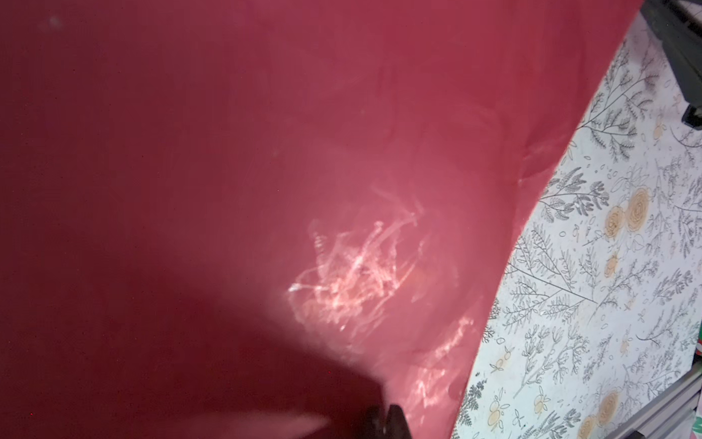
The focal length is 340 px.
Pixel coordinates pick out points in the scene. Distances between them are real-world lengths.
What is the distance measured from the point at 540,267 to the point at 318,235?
224 millimetres

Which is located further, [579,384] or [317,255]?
[579,384]

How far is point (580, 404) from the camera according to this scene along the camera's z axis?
0.303 m

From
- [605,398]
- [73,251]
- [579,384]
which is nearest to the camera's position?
[73,251]

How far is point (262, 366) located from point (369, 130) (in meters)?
0.053

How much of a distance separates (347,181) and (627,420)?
50.2cm

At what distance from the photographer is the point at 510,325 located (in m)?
0.234

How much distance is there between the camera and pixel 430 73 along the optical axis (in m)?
0.074

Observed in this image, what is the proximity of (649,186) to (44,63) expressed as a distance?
403 millimetres

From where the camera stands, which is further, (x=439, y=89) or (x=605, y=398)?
(x=605, y=398)

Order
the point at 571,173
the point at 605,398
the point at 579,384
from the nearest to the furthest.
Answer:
the point at 571,173
the point at 579,384
the point at 605,398

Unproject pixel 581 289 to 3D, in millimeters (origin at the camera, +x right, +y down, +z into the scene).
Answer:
(200, 57, 269)

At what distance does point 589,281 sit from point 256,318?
0.304m

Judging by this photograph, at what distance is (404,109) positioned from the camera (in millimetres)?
73

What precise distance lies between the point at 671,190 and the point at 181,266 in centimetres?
43.7

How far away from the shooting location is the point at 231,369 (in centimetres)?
7.3

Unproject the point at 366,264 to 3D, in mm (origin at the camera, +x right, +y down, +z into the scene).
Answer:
(4, 10, 81)

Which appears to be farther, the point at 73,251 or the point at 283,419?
the point at 283,419

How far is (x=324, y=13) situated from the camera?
2.45 inches

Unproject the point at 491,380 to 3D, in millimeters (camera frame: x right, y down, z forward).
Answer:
(105, 111, 235)

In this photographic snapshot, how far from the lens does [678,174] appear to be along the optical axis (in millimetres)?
311

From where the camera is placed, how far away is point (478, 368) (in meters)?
0.227

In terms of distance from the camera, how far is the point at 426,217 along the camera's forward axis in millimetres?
84
